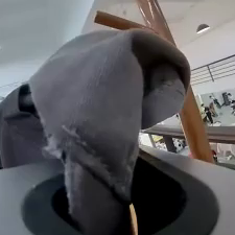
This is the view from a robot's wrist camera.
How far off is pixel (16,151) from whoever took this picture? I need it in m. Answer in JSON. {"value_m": 0.13}
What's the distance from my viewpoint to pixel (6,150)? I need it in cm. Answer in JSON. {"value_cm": 13}
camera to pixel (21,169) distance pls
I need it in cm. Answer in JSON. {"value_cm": 8}
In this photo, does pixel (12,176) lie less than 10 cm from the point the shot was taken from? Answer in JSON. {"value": true}
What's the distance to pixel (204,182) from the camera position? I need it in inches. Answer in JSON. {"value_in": 3}
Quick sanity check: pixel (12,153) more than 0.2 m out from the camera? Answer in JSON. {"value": false}
